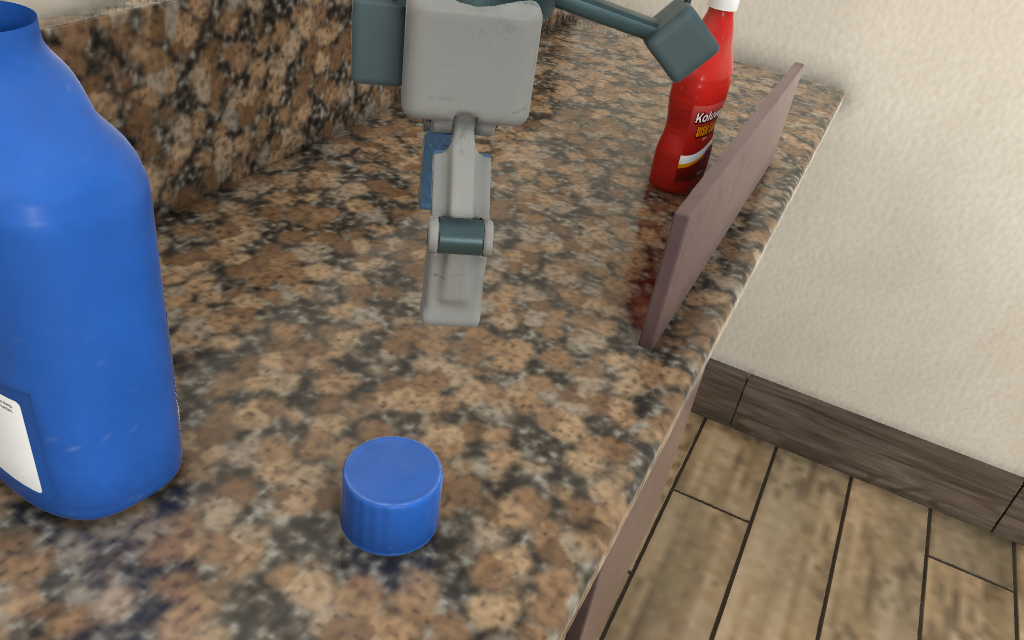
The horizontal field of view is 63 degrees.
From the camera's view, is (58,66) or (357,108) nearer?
(58,66)

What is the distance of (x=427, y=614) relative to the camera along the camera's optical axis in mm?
444

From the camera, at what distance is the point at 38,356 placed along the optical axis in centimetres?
39.3

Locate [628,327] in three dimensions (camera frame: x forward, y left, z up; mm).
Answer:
(695, -97, -6)

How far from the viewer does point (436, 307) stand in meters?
0.358

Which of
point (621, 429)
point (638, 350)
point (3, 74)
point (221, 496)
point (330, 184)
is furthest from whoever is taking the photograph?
point (330, 184)

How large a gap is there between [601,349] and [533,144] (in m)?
0.398

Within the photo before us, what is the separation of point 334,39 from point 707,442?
1143 millimetres

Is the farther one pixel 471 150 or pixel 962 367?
pixel 962 367

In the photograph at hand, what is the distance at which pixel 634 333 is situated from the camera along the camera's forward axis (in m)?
0.689

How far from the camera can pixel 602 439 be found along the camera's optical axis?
577mm

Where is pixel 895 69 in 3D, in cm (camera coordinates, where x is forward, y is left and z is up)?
(130.1, -59.8, 39.0)

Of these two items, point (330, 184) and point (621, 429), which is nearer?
point (621, 429)

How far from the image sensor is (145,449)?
458 mm

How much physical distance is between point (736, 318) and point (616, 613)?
0.619 metres

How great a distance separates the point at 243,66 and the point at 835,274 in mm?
1114

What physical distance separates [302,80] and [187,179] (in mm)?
171

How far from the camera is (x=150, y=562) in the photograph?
447 millimetres

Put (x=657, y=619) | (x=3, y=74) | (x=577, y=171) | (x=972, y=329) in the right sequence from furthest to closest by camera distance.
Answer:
(x=972, y=329) > (x=657, y=619) > (x=577, y=171) > (x=3, y=74)

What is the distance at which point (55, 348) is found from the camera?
0.391 metres

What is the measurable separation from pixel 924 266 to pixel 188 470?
4.252ft

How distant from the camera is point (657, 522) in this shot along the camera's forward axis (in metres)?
1.498

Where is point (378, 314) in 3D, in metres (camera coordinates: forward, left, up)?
(0.662, 0.106, 0.004)
